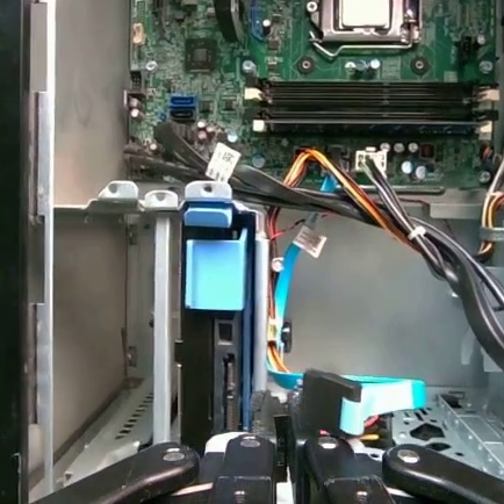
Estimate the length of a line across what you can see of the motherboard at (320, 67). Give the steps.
True size ≈ 24.4 cm
Edge pixels: (130, 64), (495, 70)
Size in pixels = √((495 − 130)² + (70 − 64)²) = 365 px
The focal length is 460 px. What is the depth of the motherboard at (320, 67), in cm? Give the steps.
Distance = focal length × true size / size in pixels = 460 × 24.4 / 365 = 30.8 cm
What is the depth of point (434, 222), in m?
0.314
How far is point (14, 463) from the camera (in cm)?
15.9
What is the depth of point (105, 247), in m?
0.284
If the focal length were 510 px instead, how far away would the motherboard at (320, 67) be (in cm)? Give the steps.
Distance = focal length × true size / size in pixels = 510 × 24.4 / 365 = 34.1 cm
